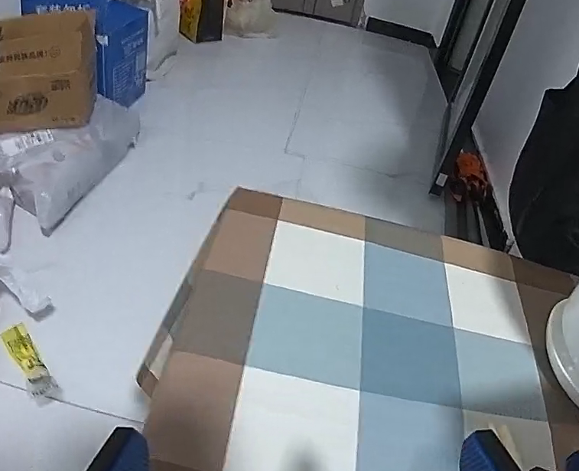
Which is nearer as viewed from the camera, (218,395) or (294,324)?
(218,395)

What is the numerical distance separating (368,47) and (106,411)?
1.953m

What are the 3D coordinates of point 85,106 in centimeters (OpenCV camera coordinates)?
(-43.6, -29.1, 92.8)

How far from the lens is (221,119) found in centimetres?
130.3

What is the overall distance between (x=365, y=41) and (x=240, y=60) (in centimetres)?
77.8

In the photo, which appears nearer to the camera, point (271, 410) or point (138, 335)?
point (271, 410)

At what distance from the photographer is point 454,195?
1147 millimetres

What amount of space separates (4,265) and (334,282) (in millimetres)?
589

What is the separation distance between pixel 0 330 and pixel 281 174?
0.721 metres

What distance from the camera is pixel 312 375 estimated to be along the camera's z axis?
0.811ft

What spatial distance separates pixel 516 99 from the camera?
1129 millimetres

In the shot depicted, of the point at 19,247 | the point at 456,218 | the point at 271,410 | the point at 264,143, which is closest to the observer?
the point at 271,410

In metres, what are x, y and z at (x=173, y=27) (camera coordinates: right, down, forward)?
(-0.379, -0.697, 1.424)

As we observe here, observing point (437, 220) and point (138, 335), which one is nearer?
point (138, 335)

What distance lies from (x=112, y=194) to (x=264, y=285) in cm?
80.5

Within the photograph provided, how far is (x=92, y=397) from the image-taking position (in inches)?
25.19

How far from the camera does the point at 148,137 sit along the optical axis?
3.865 ft

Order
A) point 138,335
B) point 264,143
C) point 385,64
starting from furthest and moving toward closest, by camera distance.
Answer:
1. point 385,64
2. point 264,143
3. point 138,335

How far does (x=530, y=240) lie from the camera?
0.595 m

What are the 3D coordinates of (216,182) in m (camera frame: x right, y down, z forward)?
(-0.167, -0.124, 1.080)

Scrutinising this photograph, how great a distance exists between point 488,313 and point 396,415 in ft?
0.394

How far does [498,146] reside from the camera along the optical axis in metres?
1.203

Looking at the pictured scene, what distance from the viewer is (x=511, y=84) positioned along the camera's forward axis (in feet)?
3.861
